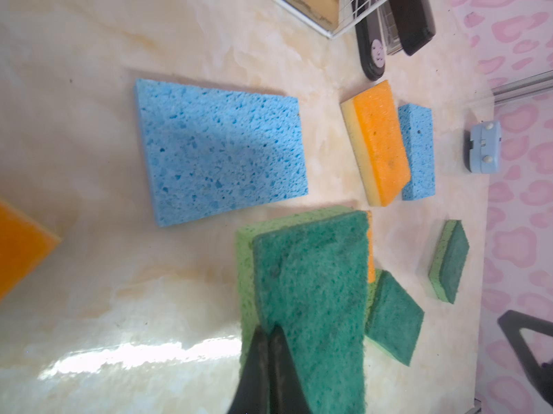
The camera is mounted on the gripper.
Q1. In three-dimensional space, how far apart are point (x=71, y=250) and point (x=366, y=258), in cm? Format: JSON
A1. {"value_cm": 15.4}

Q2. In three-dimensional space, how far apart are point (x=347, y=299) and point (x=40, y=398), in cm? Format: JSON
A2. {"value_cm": 15.7}

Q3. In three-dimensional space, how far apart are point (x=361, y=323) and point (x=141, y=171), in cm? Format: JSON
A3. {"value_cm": 15.2}

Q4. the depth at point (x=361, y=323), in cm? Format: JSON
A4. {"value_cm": 13.3}

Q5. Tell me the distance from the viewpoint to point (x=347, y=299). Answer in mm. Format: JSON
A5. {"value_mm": 121}

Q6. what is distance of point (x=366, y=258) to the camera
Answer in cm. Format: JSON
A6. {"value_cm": 12.8}

